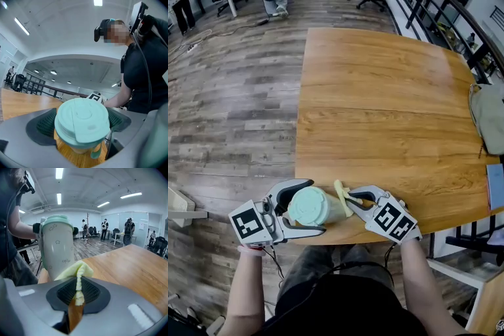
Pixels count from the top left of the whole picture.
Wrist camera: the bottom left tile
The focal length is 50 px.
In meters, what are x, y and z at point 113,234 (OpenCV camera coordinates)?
(2.363, -1.433, 3.624)

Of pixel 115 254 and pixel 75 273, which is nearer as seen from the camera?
pixel 75 273

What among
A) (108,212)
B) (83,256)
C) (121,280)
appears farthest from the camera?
(108,212)

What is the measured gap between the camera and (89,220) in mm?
4508

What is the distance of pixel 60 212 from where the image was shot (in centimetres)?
339.8

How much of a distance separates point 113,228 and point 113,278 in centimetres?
505.5

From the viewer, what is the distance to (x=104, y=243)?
3183 millimetres

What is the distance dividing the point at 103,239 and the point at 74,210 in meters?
3.732

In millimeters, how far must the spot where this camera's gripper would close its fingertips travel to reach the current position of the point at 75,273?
5

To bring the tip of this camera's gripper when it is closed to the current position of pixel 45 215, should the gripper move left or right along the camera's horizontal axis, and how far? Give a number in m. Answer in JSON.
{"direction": "left", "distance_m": 3.236}

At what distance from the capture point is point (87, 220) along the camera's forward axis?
2.250m

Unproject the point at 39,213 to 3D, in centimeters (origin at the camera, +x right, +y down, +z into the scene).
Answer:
(-377.2, -345.7, 266.1)

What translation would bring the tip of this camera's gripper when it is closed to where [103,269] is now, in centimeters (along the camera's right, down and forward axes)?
(10.6, 2.7, 10.6)

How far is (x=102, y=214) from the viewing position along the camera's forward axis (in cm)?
445.6

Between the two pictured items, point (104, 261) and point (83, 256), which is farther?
point (83, 256)

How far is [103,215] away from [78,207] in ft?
8.829

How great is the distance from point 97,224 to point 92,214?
1.143m

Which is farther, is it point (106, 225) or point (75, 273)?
point (106, 225)

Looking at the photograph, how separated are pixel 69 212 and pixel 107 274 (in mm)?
5231

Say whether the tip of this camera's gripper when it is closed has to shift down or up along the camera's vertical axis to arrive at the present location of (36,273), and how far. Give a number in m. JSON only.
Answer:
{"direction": "down", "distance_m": 0.564}

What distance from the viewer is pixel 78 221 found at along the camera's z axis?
13.993 feet

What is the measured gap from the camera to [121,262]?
0.244 metres

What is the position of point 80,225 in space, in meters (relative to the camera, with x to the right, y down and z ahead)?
(-0.270, -2.605, 4.466)

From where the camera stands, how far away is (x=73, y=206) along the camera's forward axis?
3274 mm

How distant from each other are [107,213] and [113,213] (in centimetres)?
68.2

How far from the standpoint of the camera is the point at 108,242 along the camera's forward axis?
3.485 metres

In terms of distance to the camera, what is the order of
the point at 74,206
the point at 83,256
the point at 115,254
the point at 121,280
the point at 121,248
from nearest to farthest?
the point at 121,280
the point at 115,254
the point at 121,248
the point at 83,256
the point at 74,206
